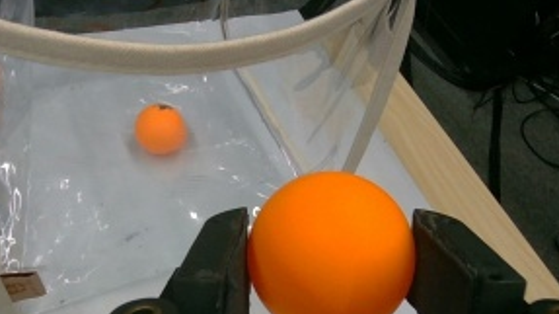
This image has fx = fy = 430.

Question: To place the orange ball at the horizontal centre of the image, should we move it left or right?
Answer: right

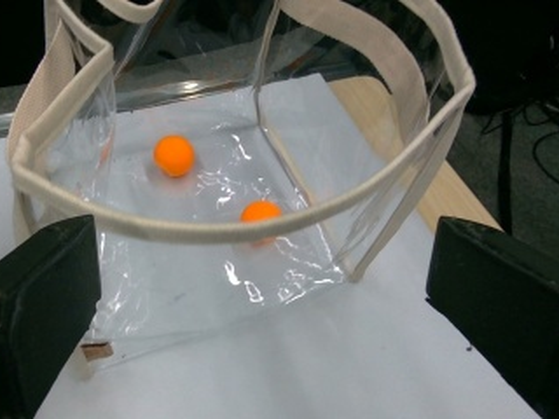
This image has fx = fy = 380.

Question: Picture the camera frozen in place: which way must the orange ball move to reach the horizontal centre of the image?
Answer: right

